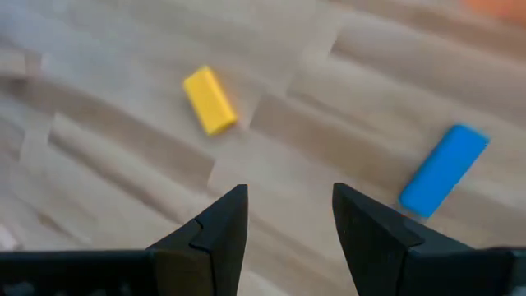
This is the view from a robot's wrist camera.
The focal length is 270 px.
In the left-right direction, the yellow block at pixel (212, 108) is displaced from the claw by 0.065 meters left.
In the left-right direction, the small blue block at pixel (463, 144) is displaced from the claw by 0.139 meters right.
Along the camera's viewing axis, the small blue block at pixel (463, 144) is 0.202 meters out.
